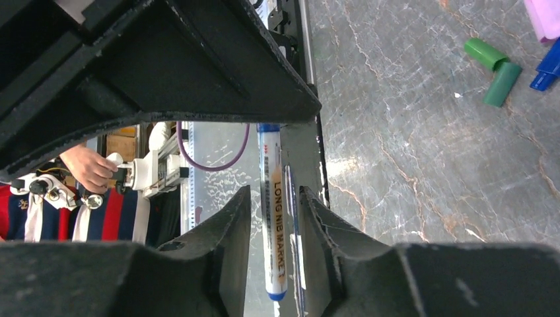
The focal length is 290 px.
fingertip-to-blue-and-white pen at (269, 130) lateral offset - Left by 3 mm
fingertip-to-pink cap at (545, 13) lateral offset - Right by 170 mm
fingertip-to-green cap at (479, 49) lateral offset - Right by 154 mm
